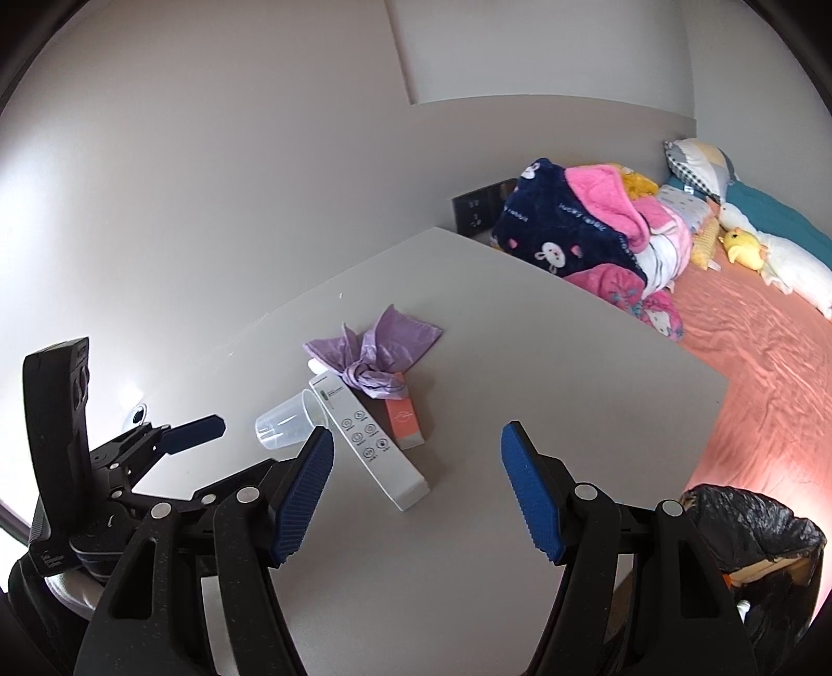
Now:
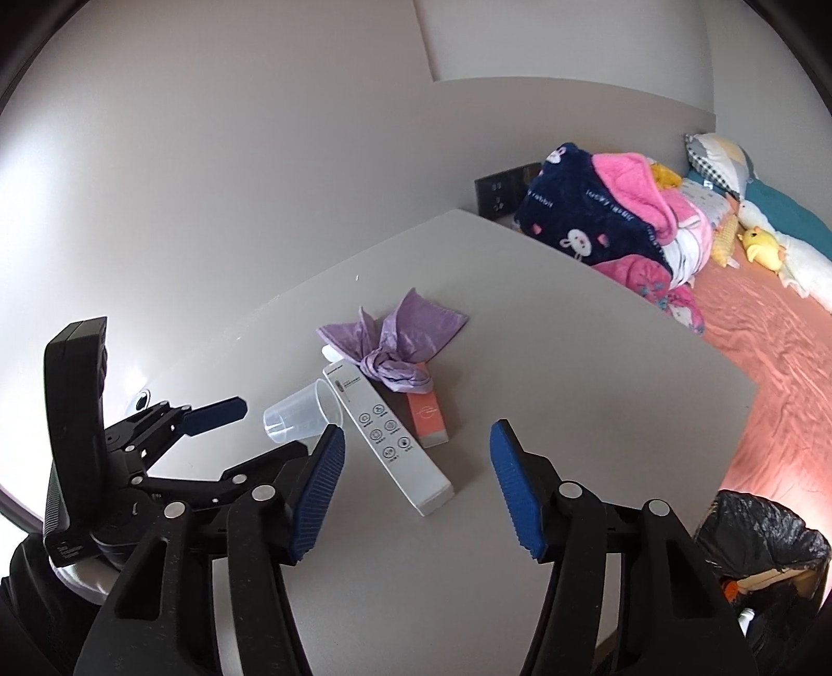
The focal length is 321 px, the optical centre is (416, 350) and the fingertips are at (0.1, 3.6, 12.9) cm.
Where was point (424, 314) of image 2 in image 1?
[401, 328]
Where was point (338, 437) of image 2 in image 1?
[325, 439]
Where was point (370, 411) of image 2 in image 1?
[352, 416]
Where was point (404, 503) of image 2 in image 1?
[384, 499]
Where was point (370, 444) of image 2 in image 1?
[352, 446]
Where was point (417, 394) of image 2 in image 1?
[394, 400]
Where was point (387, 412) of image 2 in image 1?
[367, 417]
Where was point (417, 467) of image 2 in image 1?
[395, 465]
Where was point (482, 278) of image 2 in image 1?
[457, 293]
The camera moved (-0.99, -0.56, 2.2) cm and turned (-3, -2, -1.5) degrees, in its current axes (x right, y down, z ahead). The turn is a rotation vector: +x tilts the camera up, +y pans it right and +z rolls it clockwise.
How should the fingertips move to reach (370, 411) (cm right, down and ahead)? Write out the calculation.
Same point in image 1: (352, 416)
Lens distortion: too large to triangulate
Depth ≈ 22.3 cm
Right of the camera = (x - centre x) * depth / focal length = (370 - 416) * 22.3 / 321 = -3.2 cm
Down from the camera = (y - centre y) * depth / focal length = (411 - 350) * 22.3 / 321 = 4.2 cm
Offset = (right, down, depth) - fingertips = (-3.2, 4.2, 22.3) - (0.1, 3.6, 12.9) = (-3.3, 0.6, 9.4) cm
Is that point where the fingertips would close? no
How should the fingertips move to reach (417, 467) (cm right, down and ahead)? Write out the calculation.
Same point in image 1: (395, 465)
Lens distortion: small
With the camera's turn undone = (395, 465) rotated by (3, 2, 1.5) degrees = (404, 446)
Disparity in y = 446 - 467 = -21 px
Pixels from centre = 446 - 350 = 96 px
Depth = (focal length * move down - pixels from centre * move ahead) / disparity = (321 * (-0.56) - 96 * 2.2) / (-21) = (-179.76 - 211.2) / (-21) = -390.96 / (-21) = 18.6 cm
Right of the camera ≈ 0.1 cm
Down from the camera ≈ 7.1 cm
Offset = (right, down, depth) - fingertips = (0.1, 7.1, 18.6) - (0.1, 3.6, 12.9) = (0.0, 3.5, 5.7) cm
Is that point where the fingertips would close? no
